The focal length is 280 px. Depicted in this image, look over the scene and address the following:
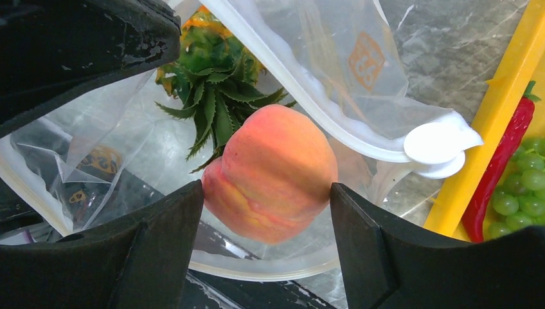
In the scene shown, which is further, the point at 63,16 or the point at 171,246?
the point at 171,246

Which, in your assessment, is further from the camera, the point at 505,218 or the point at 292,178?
the point at 505,218

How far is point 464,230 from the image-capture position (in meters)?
0.281

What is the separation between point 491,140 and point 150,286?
25.7cm

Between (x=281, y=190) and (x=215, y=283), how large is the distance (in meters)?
0.247

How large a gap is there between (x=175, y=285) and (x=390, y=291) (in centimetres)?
8.0

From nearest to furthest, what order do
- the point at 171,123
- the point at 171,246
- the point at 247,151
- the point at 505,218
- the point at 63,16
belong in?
the point at 63,16 < the point at 171,246 < the point at 247,151 < the point at 505,218 < the point at 171,123

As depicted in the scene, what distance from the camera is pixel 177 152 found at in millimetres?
326

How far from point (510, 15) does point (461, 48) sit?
2.03 inches

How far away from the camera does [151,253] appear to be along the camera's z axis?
8.9cm

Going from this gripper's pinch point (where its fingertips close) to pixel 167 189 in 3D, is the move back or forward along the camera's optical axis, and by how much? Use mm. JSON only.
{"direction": "forward", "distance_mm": 183}

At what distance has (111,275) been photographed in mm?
67

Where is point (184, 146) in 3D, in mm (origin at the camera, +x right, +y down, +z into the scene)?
(-109, -8, 324)

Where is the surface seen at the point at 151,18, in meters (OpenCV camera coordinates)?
(-0.033, -0.036, 0.073)

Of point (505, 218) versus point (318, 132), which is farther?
point (505, 218)

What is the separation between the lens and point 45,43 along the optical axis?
0.063 metres

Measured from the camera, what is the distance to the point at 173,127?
0.324 meters

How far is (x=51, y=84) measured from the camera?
0.070 meters

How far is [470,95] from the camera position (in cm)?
27.8

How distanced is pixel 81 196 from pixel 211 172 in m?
0.276

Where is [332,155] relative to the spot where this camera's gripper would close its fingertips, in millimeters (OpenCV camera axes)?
(35, -17, 1)

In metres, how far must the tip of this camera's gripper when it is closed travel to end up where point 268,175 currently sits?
0.014

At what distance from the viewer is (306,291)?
317 mm

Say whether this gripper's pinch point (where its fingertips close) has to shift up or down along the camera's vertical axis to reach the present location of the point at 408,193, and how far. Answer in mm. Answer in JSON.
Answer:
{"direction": "down", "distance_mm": 24}

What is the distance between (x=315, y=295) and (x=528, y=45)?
0.306m

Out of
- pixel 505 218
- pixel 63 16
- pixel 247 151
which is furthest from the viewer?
pixel 505 218

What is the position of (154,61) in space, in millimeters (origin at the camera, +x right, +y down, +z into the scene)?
(-37, -28, 84)
